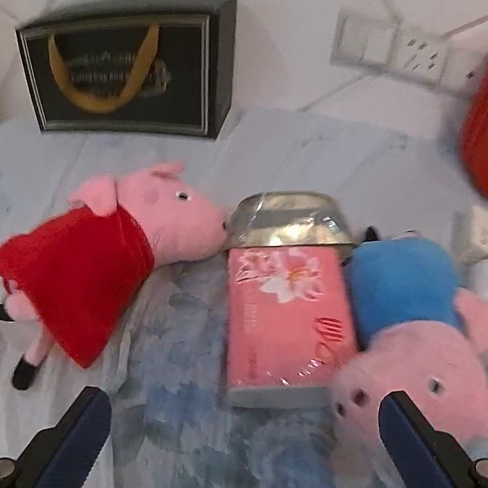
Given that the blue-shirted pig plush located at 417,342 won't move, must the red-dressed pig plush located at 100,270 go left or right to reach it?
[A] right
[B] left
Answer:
[A] right
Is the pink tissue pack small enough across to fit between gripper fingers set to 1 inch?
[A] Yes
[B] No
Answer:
[B] No
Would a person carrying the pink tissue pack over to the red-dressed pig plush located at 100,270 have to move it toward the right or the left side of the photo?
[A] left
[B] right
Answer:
[A] left
